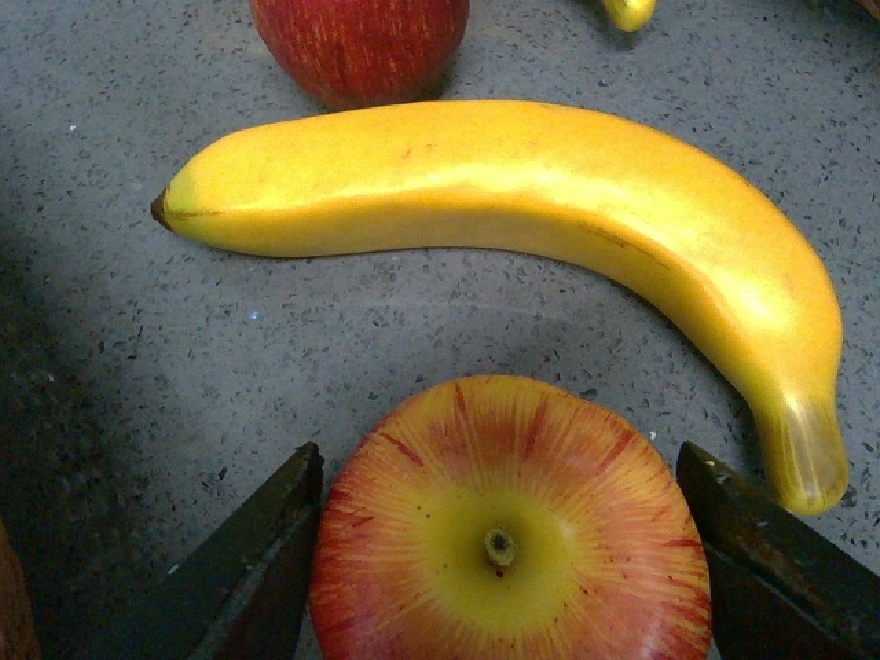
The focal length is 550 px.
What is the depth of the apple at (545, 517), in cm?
8.1
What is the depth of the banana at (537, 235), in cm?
13.8
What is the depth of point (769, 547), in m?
0.070
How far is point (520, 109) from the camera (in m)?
0.141
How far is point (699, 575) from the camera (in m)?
0.076
